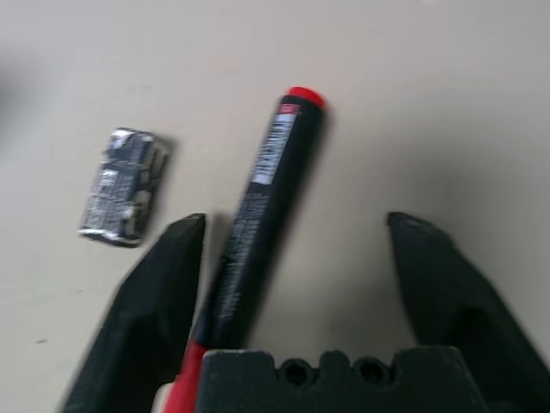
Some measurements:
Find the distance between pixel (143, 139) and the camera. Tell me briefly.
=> Close to 12.5 cm.
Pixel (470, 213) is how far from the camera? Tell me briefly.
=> Somewhere near 11.9 cm.
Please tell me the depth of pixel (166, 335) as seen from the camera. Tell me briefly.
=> Looks like 8.0 cm.
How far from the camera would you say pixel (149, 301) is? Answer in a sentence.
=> The depth is 7.7 cm.
